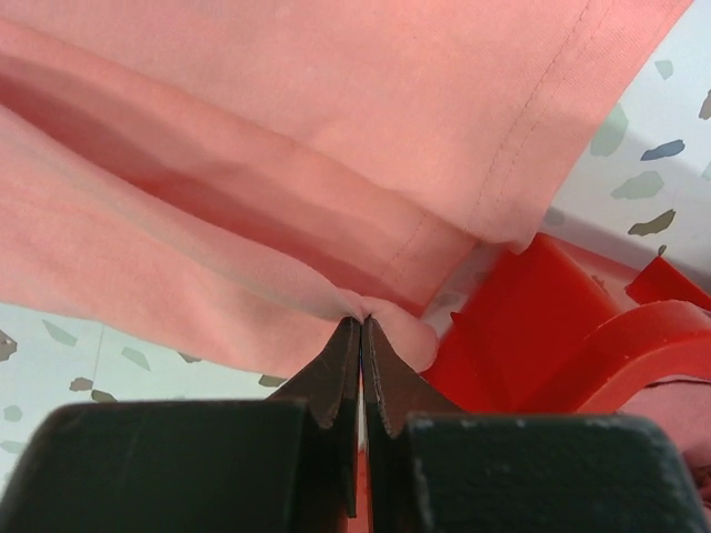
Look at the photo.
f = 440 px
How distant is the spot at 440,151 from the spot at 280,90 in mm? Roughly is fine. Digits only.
52
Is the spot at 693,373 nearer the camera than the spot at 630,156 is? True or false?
True
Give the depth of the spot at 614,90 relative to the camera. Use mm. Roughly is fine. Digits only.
137
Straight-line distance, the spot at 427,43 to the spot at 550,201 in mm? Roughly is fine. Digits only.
67
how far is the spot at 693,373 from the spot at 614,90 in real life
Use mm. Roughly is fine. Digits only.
89
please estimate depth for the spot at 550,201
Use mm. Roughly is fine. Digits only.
150
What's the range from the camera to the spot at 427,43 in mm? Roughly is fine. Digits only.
124
